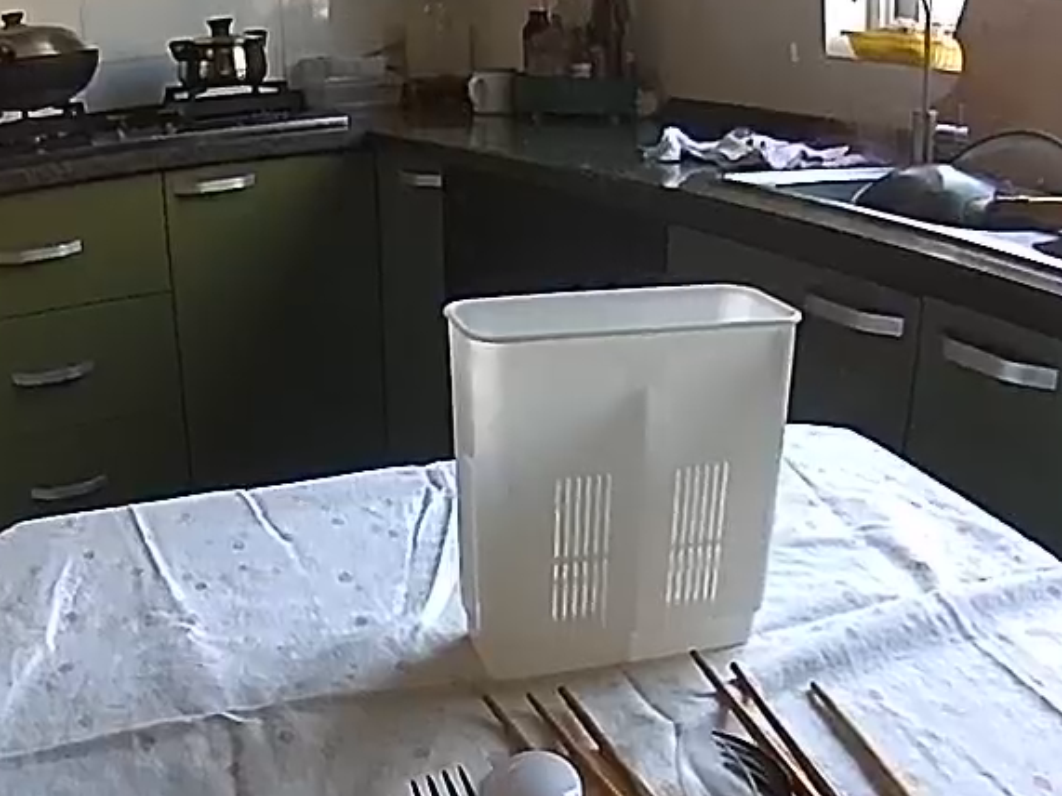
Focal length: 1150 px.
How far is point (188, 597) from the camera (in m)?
0.59
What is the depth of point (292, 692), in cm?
50.2
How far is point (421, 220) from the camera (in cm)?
194.7
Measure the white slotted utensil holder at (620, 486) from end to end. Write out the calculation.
Real span ≈ 16.9 cm
Opposite edges: (620, 290), (639, 663)
Span in the image = √((639 - 620)² + (663 - 290)²) = 373 px
